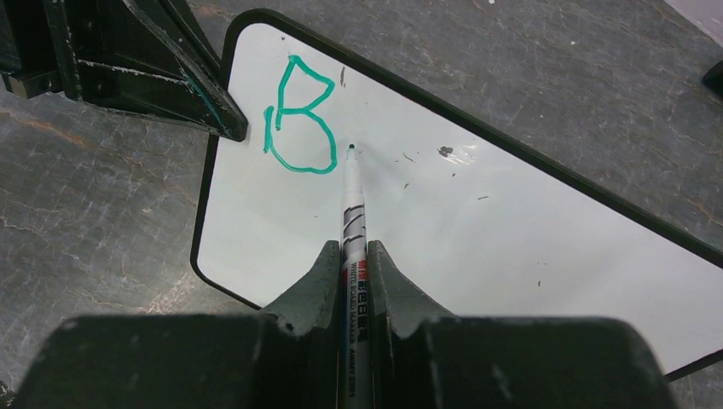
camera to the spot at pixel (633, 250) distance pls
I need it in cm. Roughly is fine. Estimated at 18 cm.
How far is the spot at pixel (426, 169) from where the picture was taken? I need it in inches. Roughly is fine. I'd estimate 7 in.
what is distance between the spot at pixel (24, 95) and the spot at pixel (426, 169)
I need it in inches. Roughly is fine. I get 7 in.
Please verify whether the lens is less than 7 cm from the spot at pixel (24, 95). No
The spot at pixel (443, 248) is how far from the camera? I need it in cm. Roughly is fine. It's roughly 21 cm from the lens.
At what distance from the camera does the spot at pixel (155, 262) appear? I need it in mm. Roughly 306 mm.
